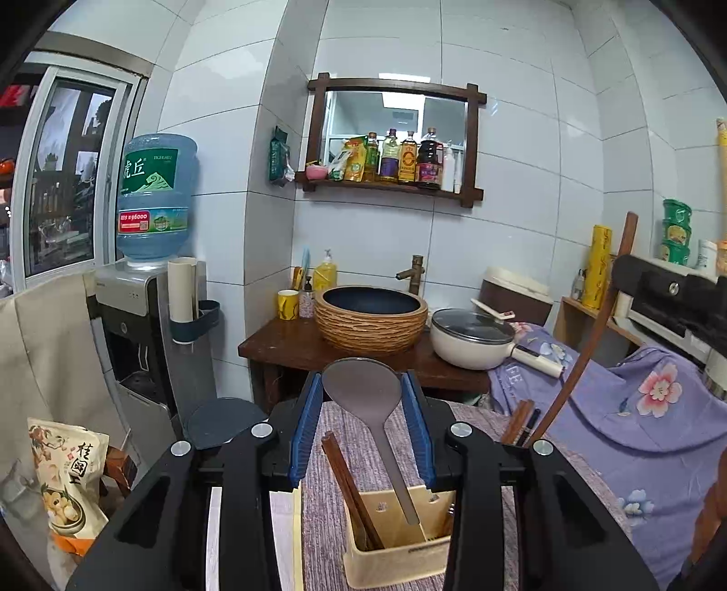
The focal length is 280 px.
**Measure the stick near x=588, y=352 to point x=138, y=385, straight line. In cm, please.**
approximately 111.1 cm

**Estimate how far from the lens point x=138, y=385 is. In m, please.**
approximately 0.703 m

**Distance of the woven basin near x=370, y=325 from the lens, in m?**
approximately 0.782 m

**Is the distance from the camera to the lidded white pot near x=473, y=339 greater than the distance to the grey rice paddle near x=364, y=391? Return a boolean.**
true

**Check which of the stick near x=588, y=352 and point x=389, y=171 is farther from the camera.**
point x=389, y=171

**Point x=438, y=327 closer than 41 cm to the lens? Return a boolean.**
false

